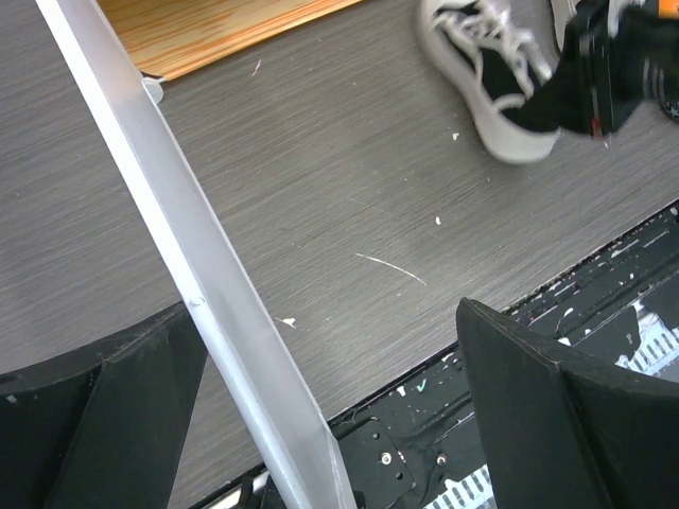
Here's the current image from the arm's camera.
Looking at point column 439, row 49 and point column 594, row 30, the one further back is point column 439, row 49.
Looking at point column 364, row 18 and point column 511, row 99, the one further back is point column 364, row 18.
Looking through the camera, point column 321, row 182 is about forty-four centimetres away.
